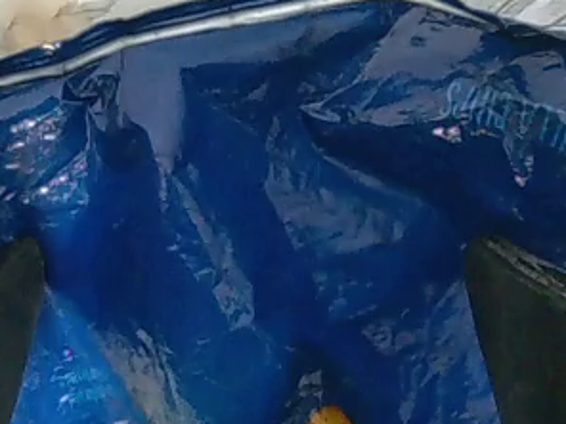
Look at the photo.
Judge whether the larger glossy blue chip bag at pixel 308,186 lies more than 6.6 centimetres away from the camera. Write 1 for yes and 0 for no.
1

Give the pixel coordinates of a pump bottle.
pump bottle not found

